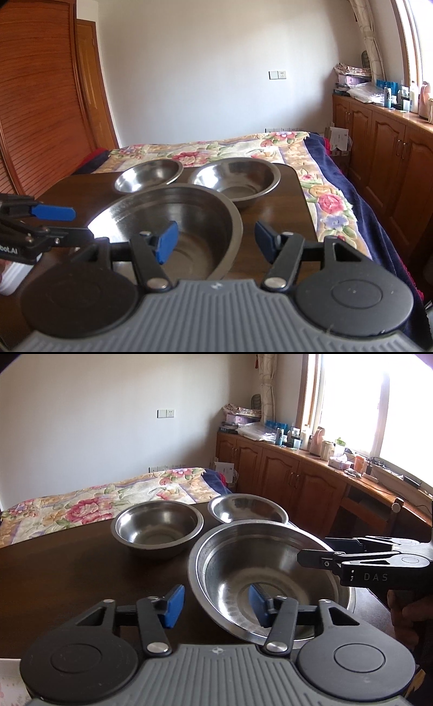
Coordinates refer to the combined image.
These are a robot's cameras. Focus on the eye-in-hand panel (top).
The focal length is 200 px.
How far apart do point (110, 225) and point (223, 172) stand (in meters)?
0.196

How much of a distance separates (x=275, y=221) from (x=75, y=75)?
4.999 ft

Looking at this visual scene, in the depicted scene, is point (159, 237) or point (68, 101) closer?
point (159, 237)

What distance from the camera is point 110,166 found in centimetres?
117.4

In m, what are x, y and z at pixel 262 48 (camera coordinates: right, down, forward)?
(0.423, -1.279, 1.622)

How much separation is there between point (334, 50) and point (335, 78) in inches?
12.04

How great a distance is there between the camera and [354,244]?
0.457 m

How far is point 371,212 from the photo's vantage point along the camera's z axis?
57.5 cm

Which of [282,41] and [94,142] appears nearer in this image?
[94,142]

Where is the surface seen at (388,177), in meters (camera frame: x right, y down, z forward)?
(1.098, -0.018, 0.967)

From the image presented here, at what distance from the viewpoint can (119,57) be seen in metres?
1.802

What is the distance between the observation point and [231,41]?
1632 millimetres

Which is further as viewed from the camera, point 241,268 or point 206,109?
point 206,109

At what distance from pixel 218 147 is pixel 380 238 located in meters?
1.057

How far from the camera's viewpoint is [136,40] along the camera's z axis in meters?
1.694

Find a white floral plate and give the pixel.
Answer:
(8, 273)

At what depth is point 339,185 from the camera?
755 mm

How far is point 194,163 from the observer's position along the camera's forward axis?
1.132 metres

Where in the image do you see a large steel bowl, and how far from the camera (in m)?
[190, 213], 0.208 m
